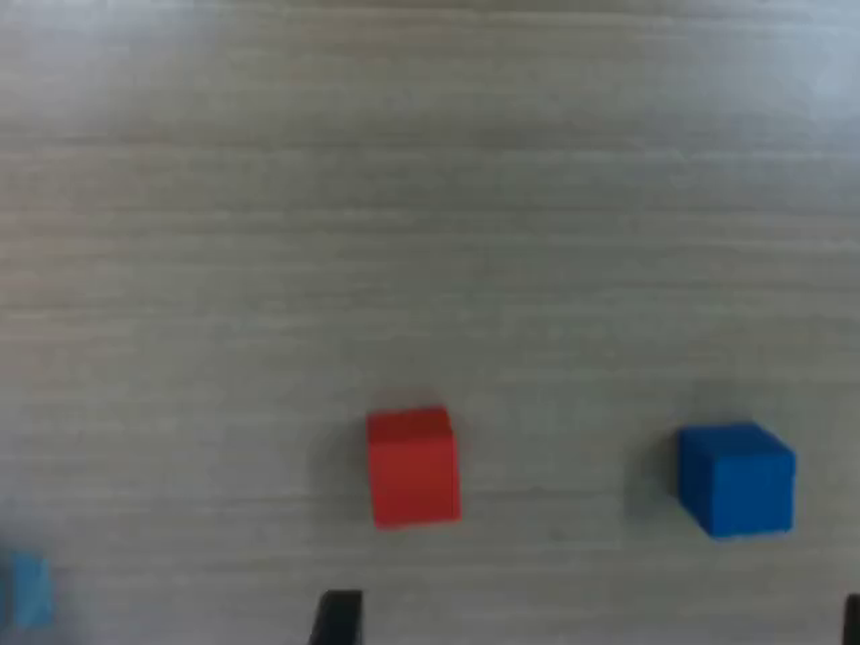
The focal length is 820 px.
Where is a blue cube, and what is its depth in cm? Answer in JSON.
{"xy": [735, 469], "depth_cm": 24.0}
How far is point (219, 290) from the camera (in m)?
0.239
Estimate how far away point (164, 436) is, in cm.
24.6
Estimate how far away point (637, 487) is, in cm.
26.6
